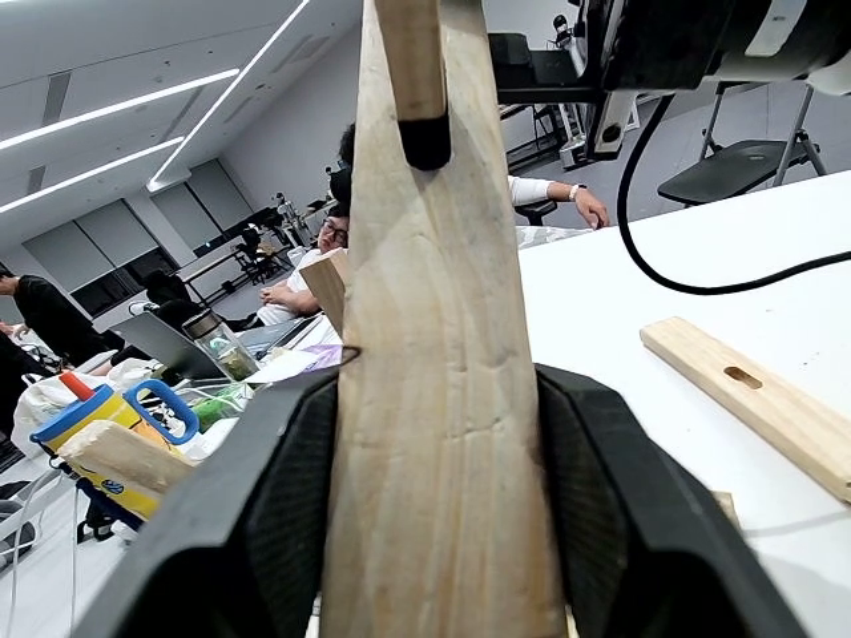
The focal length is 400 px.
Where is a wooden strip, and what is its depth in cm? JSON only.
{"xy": [814, 435], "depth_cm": 24.4}
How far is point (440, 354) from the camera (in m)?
0.084
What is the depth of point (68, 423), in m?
0.430
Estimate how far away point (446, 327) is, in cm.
8.6
